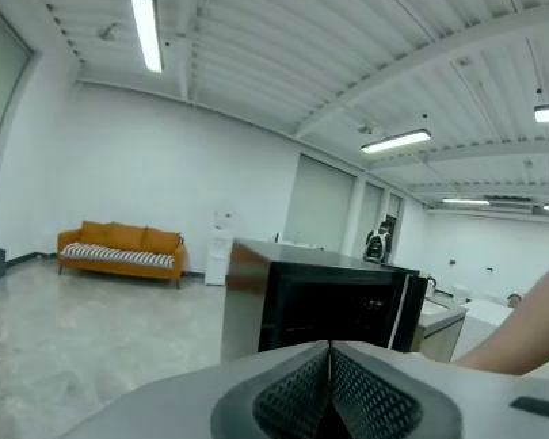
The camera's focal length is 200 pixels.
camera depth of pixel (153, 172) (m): 3.08
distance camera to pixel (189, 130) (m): 3.23
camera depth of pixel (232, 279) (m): 0.58
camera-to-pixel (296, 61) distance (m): 2.03
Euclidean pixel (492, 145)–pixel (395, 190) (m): 2.98
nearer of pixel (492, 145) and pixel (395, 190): pixel (492, 145)
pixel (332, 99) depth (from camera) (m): 2.54
